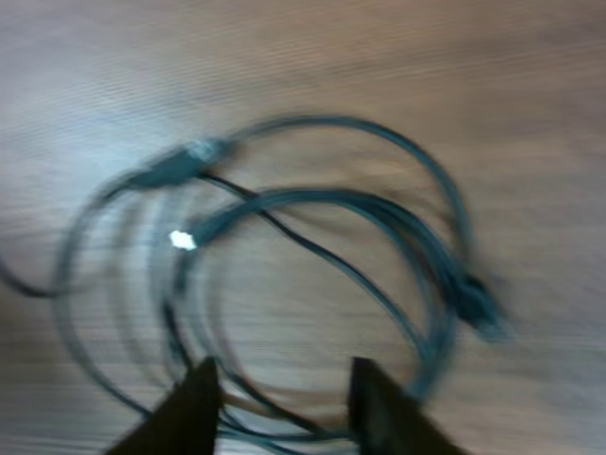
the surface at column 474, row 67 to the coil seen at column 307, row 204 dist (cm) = 9.1
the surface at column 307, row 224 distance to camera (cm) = 19.3
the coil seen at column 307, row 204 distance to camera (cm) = 19.3
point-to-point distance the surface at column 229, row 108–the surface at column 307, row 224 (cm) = 6.9
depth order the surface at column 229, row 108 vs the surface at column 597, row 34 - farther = surface at column 229, row 108
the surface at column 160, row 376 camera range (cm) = 21.9
